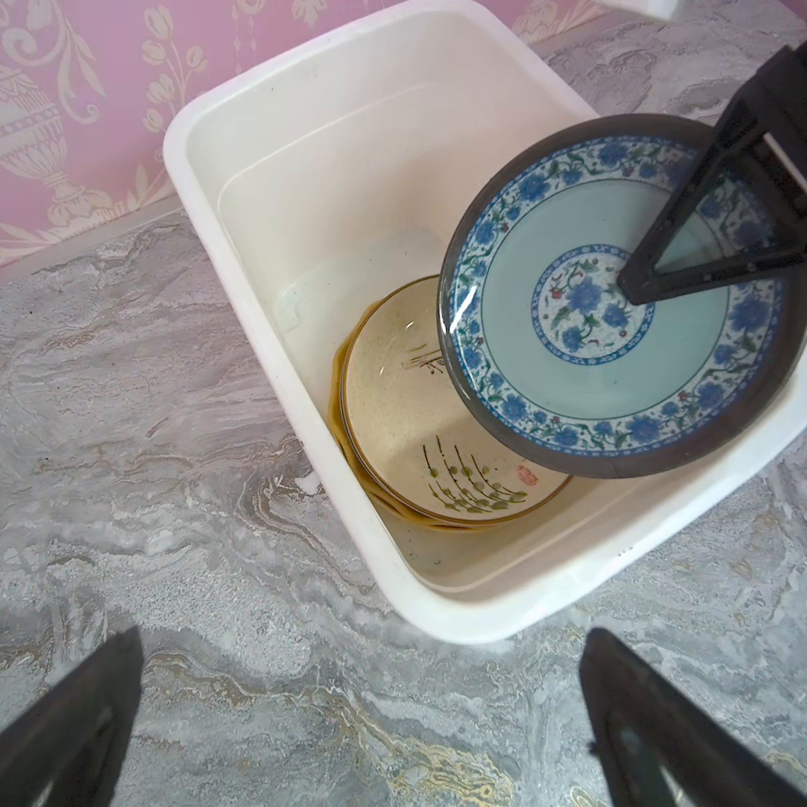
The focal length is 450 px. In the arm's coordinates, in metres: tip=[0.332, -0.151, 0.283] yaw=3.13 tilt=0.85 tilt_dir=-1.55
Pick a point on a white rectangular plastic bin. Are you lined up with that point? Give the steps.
White rectangular plastic bin: pixel (332, 161)
Where the gripper would land if lowered straight down: (373, 610)
Error right in the picture: about -0.025 m
Error up in the picture: about 0.309 m
Picture right, in the arm's axes = (cos(yaw), sin(yaw)) = (cos(3.13), sin(3.13)) = (-1.000, 0.012)
Picture up, in the arm's axes = (-sin(yaw), cos(yaw)) = (-0.012, -1.000)
Move = error right * picture right + error up * picture up = -0.025 * (-1.000, 0.012) + 0.309 * (-0.012, -1.000) = (0.021, -0.309) m
Goal = tip + move = (0.332, -0.151) + (0.021, -0.309) = (0.353, -0.460) m
Length of the move = sqrt(0.021^2 + (-0.309)^2) = 0.310 m
Lined up (within 0.02 m)? 0.310 >= 0.02, so no
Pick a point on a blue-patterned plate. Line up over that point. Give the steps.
Blue-patterned plate: pixel (605, 385)
Where the gripper would land if lowered straight down: (373, 610)
Error right in the picture: about 0.117 m
Error up in the picture: about 0.097 m
Picture right, in the arm's axes = (cos(yaw), sin(yaw)) = (cos(3.13), sin(3.13)) = (-1.000, 0.012)
Picture up, in the arm's axes = (-sin(yaw), cos(yaw)) = (-0.012, -1.000)
Move = error right * picture right + error up * picture up = 0.117 * (-1.000, 0.012) + 0.097 * (-0.012, -1.000) = (-0.118, -0.096) m
Goal = tip + move = (0.332, -0.151) + (-0.118, -0.096) = (0.214, -0.247) m
Length of the move = sqrt((-0.118)^2 + (-0.096)^2) = 0.152 m
Lined up already (within 0.02 m)? 0.152 >= 0.02, so no
